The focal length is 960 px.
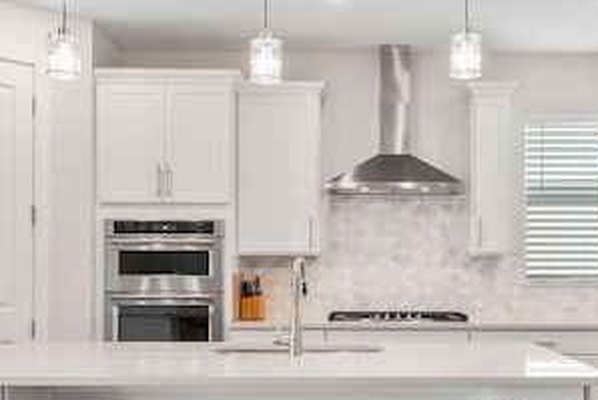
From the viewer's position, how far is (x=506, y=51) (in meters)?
6.31

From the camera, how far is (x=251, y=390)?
3.17 metres

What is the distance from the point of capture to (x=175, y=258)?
578cm

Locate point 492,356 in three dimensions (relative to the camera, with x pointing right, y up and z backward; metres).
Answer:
(0.68, -0.55, -3.33)

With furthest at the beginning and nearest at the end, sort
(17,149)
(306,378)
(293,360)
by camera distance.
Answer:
(17,149), (293,360), (306,378)

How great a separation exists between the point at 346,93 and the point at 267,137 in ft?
2.36

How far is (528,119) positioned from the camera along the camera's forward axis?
631 centimetres

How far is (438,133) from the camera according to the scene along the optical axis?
20.8 ft

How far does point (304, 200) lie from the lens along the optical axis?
19.5 feet

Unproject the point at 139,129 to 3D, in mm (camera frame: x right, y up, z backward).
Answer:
(-936, 408, -5822)

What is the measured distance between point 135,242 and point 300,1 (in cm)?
169

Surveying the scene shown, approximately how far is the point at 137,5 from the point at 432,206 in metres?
2.24

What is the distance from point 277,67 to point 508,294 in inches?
132

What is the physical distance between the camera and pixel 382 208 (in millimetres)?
6342

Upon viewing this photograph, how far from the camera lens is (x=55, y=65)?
3334mm

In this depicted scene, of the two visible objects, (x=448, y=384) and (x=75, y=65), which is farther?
(x=75, y=65)

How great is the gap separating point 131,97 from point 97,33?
0.44 metres

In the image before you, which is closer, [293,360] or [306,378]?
[306,378]

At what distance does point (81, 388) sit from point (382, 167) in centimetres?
309

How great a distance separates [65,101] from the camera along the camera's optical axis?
18.7 feet

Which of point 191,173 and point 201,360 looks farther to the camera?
point 191,173

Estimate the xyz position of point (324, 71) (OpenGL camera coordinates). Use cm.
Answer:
(17, 84, -640)

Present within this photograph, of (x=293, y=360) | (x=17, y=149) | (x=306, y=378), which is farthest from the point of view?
(x=17, y=149)
